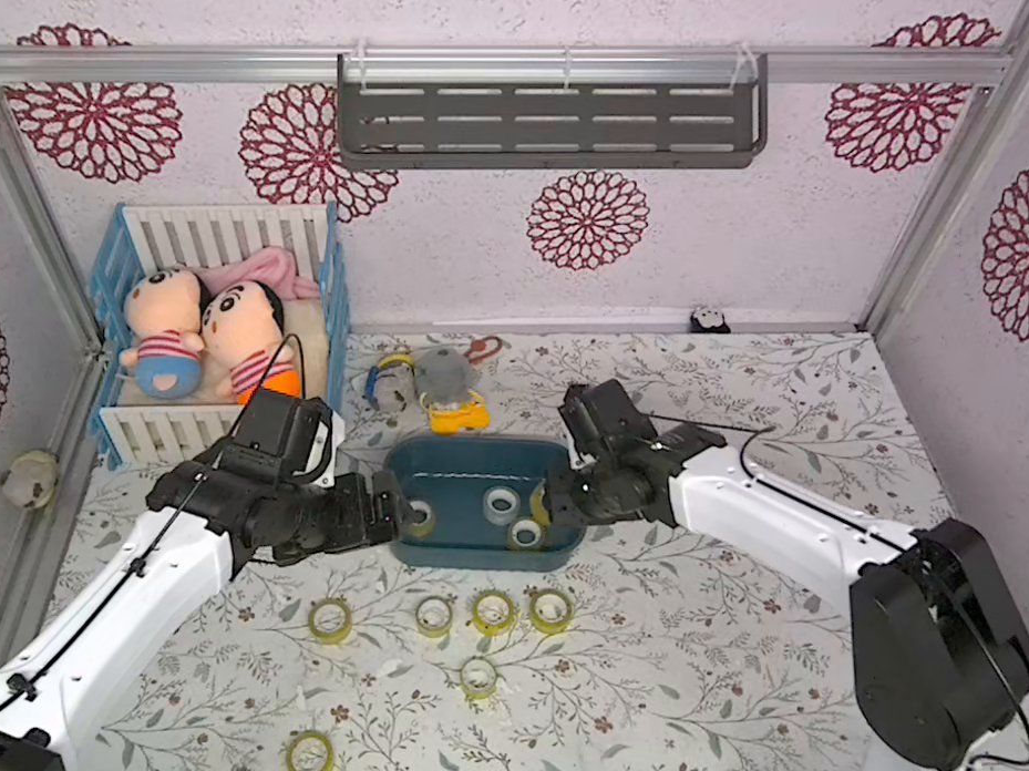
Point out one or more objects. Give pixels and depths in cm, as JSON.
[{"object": "grey plush toy blue straps", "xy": [391, 382], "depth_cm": 111.2}, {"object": "blue plush doll", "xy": [165, 308], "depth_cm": 107.4}, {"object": "large yellow tape roll", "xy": [330, 622], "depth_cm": 94.5}, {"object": "pink blanket", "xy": [277, 267], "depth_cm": 112.6}]
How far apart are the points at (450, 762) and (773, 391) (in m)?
0.687
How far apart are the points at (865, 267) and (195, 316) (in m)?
0.951
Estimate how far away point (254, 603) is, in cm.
96.3
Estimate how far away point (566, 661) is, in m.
0.917
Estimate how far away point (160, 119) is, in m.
1.018
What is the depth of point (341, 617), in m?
0.936
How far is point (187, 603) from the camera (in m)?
0.543
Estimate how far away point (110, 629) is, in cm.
48.4
